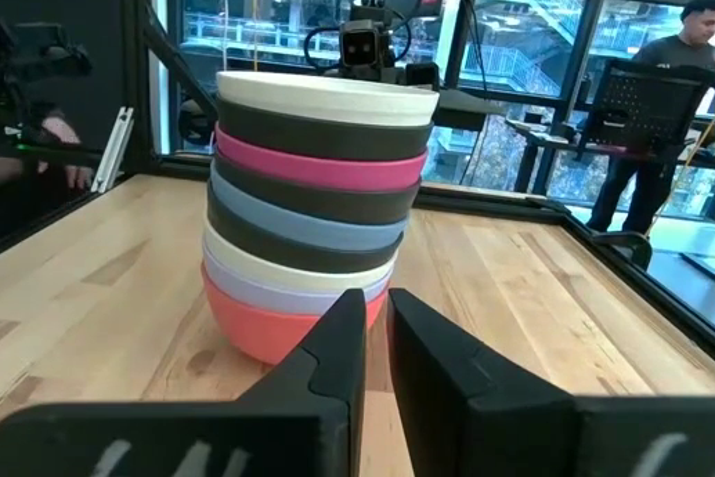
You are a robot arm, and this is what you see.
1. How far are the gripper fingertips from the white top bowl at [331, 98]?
6.3 inches away.
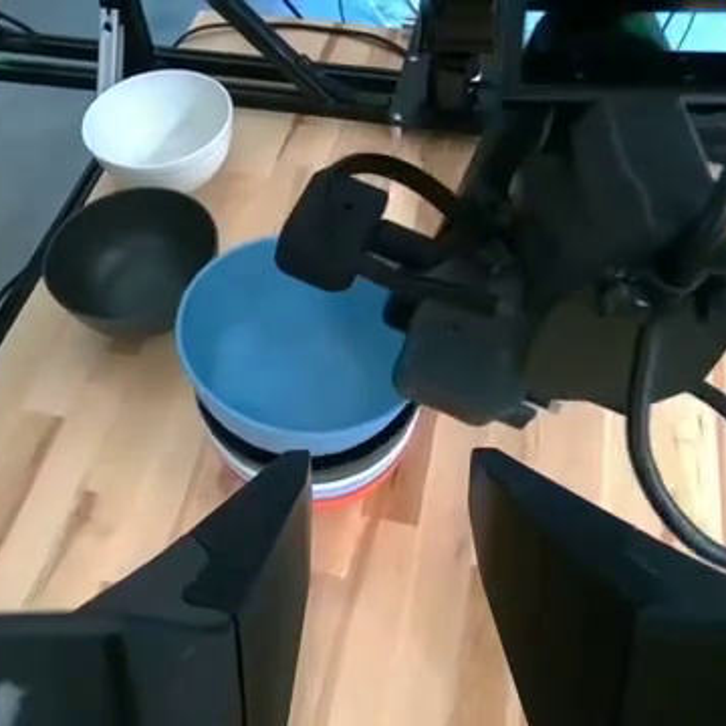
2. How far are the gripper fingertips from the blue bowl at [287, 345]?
12.2 inches away.
